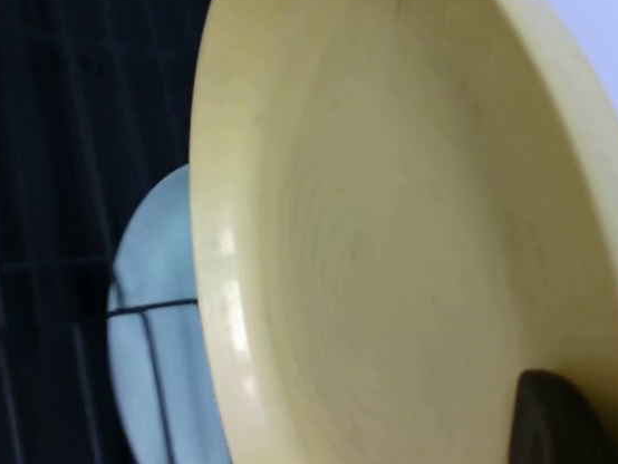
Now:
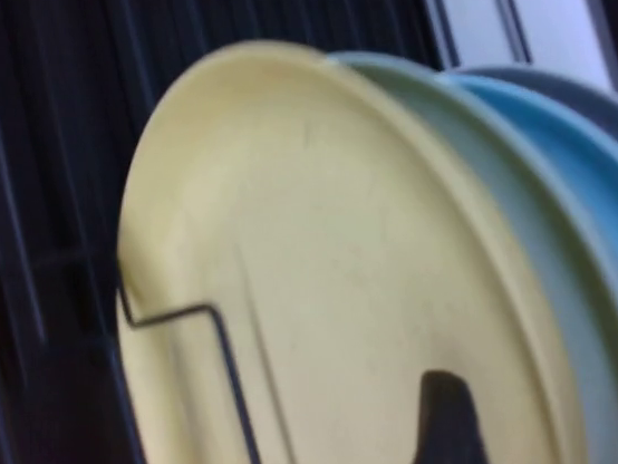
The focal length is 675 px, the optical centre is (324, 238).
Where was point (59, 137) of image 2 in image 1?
[18, 172]
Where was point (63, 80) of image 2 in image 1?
[25, 128]
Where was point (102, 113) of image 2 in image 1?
[52, 156]
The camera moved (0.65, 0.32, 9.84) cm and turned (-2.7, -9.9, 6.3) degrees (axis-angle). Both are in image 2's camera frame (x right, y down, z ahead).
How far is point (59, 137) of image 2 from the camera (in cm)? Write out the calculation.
Match in image 1: (18, 172)
Lens distortion: small
Corrected for the turn = (18, 172) rotated by (2.7, 9.9, -6.3) degrees = (142, 171)
Shift in x = 142 - 59 = 83 px
Pixels from centre = 142 - 324 = -182 px
Depth = (focal length · move right - pixels from centre · move ahead) / shift = (675 · 0.65 - (-182) · 9.84) / 83 = (438.75 - (-1790.88)) / 83 = 2229.63 / 83 = 26.9 cm
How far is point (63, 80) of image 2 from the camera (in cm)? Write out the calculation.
Match in image 1: (25, 128)
Lens distortion: small
Corrected for the turn = (25, 128) rotated by (2.7, 9.9, -6.3) degrees = (143, 128)
Shift in x = 143 - 63 = 80 px
Pixels from centre = 143 - 324 = -181 px
Depth = (focal length · move right - pixels from centre · move ahead) / shift = (675 · 0.65 - (-181) · 9.84) / 80 = (438.75 - (-1781.04)) / 80 = 2219.79 / 80 = 27.7 cm
